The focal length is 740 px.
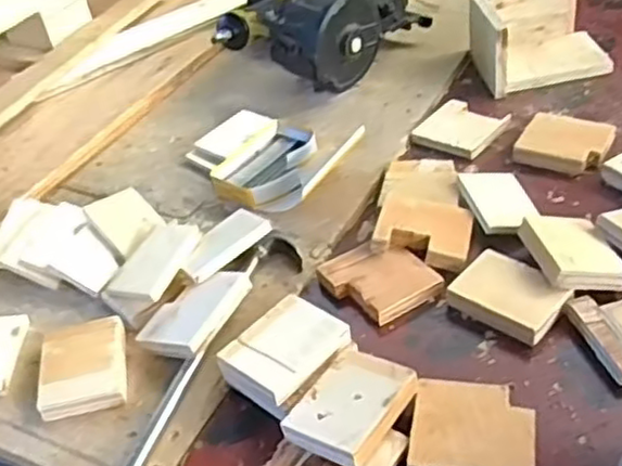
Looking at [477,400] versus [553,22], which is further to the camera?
[553,22]

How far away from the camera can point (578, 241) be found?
0.665m

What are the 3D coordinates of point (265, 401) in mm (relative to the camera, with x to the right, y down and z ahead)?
(-37, 137, 587)

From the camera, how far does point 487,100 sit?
3.013 ft

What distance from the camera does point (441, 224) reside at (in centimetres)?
71.4

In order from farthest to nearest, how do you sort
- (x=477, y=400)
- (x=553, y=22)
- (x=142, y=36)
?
(x=142, y=36) > (x=553, y=22) > (x=477, y=400)

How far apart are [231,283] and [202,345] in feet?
0.204

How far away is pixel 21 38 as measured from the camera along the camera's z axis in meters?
1.052

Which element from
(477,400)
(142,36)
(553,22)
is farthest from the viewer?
(142,36)

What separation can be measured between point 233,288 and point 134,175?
0.935 feet

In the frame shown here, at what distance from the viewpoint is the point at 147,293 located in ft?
2.234

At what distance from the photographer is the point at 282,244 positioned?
73.2 centimetres

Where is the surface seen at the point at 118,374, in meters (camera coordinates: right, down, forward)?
(-0.167, 0.124, 0.638)

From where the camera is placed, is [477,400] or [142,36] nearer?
[477,400]

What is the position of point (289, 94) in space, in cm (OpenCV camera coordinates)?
(-2.8, -17.9, 98.1)

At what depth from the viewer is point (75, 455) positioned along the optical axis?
23.13 inches

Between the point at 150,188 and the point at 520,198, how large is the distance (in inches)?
16.18

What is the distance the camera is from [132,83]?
1010mm

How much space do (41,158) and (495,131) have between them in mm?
541

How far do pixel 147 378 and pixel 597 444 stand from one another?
38.1 centimetres

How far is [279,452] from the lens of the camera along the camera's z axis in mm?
553

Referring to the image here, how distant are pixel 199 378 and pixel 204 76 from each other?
52.2 cm
